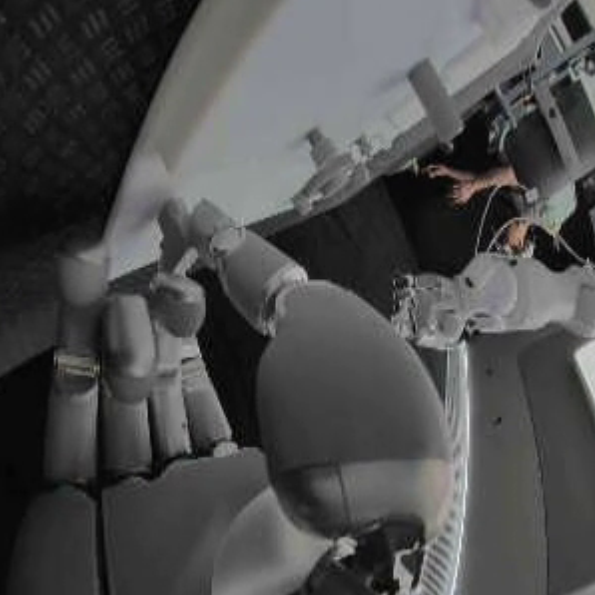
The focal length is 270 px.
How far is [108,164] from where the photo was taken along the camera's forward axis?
7.8cm

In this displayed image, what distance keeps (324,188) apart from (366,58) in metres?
0.197

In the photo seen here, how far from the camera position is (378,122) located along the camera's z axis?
0.785 ft

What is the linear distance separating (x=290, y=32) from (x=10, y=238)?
4.43 inches

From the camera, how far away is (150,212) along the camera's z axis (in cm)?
11.9

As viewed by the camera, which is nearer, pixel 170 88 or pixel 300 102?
pixel 170 88

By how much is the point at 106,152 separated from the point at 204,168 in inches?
1.44

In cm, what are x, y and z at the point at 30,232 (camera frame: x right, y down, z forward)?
(-10.2, -2.1, 6.9)

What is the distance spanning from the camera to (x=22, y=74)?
0.031 m

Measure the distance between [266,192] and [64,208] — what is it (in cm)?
16.8

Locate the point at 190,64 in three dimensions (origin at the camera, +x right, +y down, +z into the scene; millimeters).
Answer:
(-27, -52, 60)

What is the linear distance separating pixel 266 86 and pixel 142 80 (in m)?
0.038

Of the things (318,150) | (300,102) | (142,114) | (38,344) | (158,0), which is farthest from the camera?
(38,344)

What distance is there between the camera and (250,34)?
2.04 inches

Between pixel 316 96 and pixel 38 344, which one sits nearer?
pixel 316 96

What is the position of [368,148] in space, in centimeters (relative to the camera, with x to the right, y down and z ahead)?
(7.4, -11.6, 25.1)

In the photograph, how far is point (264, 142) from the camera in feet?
0.345

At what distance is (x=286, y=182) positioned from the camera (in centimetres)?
23.6

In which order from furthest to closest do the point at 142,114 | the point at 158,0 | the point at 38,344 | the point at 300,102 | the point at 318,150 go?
the point at 38,344 > the point at 318,150 > the point at 300,102 > the point at 142,114 > the point at 158,0

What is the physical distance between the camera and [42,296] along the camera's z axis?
0.108 metres

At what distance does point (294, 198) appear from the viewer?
0.994 ft

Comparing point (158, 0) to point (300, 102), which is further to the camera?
point (300, 102)

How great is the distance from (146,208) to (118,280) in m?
0.090
